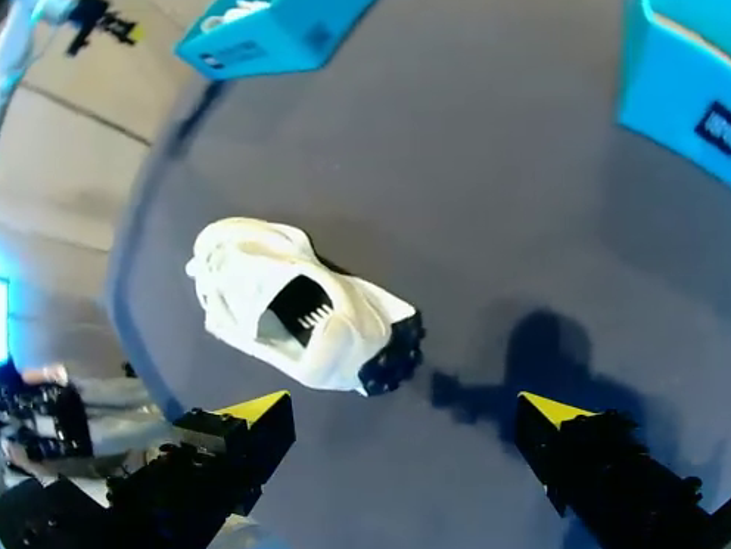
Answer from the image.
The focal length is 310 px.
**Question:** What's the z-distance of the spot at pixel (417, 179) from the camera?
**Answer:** The spot at pixel (417, 179) sits 297 mm from the camera.

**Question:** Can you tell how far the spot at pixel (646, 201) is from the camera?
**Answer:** From the lens, the spot at pixel (646, 201) is about 193 mm away.

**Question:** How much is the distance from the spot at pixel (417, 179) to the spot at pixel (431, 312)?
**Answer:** distance from the spot at pixel (417, 179) to the spot at pixel (431, 312) is roughly 132 mm

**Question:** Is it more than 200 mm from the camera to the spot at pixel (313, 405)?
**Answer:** Yes.

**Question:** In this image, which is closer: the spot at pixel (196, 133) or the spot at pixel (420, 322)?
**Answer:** Comparing how far the spot at pixel (196, 133) and the spot at pixel (420, 322) are from the camera, the nearer is the spot at pixel (420, 322).

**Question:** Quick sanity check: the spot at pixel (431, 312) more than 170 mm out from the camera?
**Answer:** Yes.

